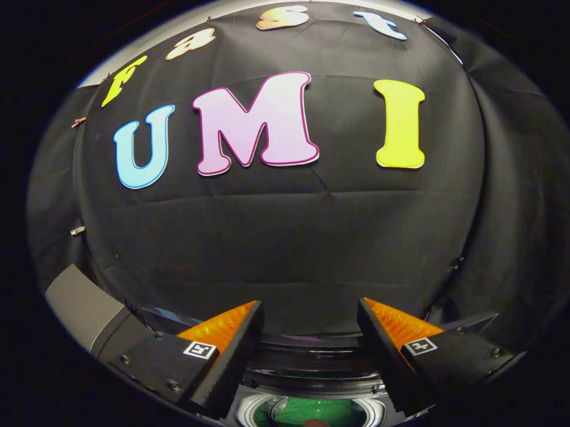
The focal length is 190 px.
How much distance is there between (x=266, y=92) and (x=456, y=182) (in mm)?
670

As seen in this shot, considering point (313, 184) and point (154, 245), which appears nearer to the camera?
point (313, 184)

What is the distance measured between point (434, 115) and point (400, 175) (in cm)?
27.8

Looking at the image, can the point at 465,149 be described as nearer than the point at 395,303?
Yes

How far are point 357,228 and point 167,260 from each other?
73.9 centimetres

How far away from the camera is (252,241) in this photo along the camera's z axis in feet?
1.915

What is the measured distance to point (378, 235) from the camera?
522 mm

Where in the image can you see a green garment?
(315,410)

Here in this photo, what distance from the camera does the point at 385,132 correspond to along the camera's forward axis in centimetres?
42.9

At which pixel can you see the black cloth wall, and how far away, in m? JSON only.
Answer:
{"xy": [306, 237], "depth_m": 0.556}

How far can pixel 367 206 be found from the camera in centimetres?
50.3

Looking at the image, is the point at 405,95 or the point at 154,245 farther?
the point at 154,245

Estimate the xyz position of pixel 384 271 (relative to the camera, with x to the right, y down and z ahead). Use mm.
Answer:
(329, 228, 553)

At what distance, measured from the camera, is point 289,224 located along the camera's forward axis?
551 mm

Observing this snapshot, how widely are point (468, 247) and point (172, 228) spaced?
1.100 m

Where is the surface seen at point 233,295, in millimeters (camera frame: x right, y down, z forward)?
(-212, 358, 662)

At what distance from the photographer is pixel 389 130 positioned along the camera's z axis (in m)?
0.424

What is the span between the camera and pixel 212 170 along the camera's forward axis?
527 mm

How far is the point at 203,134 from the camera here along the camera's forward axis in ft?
1.613
